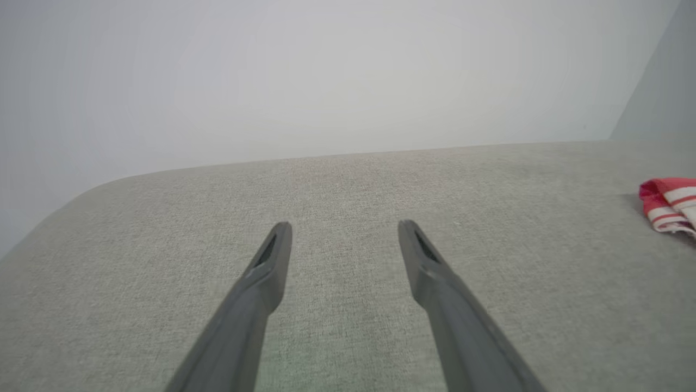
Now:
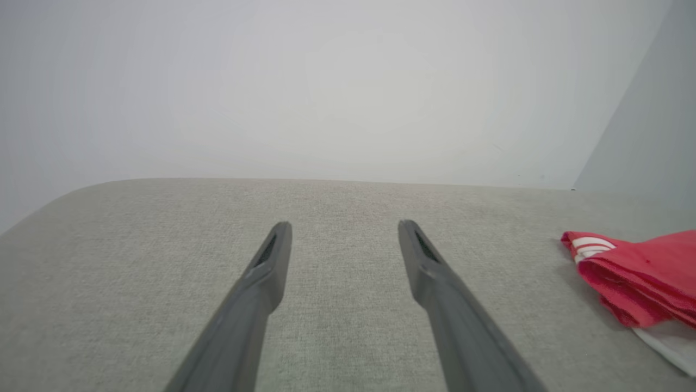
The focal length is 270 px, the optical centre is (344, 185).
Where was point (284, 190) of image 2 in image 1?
[301, 168]
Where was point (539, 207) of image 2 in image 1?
[588, 160]
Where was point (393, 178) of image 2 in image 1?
[414, 146]
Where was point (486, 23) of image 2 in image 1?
out of view
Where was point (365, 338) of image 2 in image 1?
[420, 328]
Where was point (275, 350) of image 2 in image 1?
[318, 350]
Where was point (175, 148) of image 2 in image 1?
[181, 137]
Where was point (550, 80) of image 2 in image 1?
[583, 17]
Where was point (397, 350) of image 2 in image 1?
hidden
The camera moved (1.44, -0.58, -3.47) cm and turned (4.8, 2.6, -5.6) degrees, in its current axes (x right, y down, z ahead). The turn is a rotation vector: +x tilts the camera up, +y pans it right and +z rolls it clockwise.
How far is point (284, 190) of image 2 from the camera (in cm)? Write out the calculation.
Match in image 1: (301, 168)
Lens distortion: small
Corrected for the turn = (301, 168) rotated by (-4.8, -2.6, 5.6) degrees = (289, 186)
Disparity in x = 289 - 284 = 5 px, too small to triangulate
Depth by eye ~ 37.4 cm
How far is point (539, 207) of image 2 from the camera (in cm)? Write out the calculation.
Match in image 1: (588, 160)
Lens distortion: too large to triangulate
Depth by eye ~ 37.2 cm
